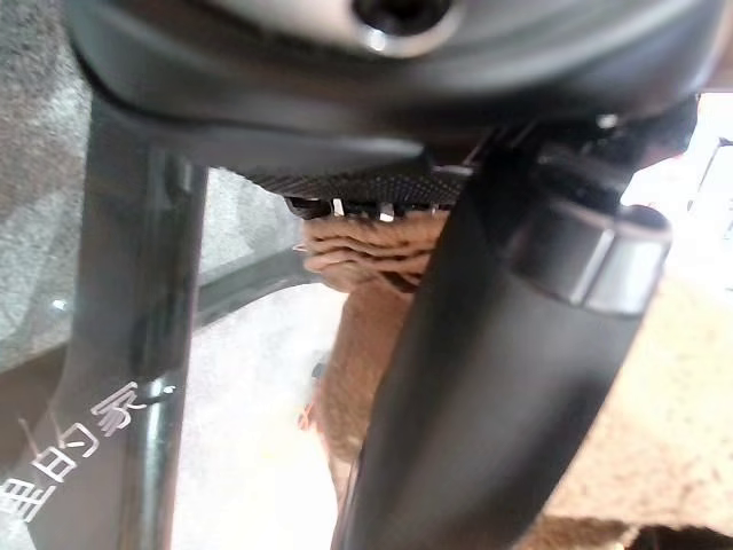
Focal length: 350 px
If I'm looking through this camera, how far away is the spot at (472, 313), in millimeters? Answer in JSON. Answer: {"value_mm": 59}
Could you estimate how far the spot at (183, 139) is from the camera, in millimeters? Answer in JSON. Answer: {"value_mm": 61}
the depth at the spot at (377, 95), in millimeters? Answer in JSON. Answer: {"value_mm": 50}
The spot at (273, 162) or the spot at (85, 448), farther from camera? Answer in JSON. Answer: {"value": "spot at (85, 448)"}
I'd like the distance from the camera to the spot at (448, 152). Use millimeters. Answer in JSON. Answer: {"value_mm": 60}
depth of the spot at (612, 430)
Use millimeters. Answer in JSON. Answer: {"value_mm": 79}
